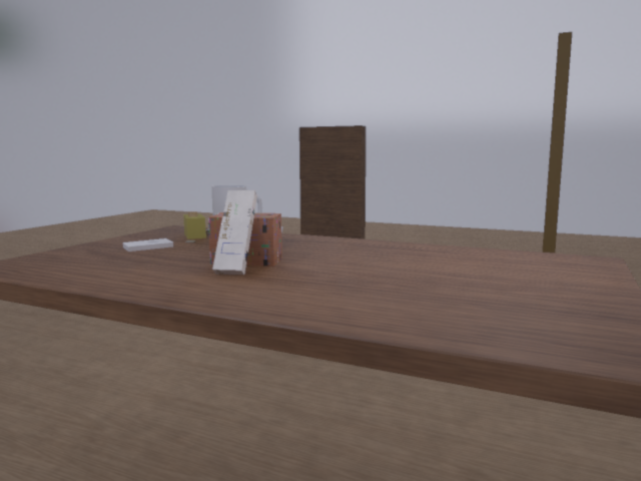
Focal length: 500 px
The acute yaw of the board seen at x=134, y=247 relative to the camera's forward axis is 58 deg.
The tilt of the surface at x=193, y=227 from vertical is 0 deg.
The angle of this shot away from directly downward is 80 deg.
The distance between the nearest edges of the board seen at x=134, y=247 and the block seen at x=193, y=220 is 5.3 cm.
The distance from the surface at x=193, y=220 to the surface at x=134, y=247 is 15.0 cm.
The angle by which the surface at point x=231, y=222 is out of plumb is 37 deg.
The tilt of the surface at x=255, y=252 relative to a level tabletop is 90 deg.
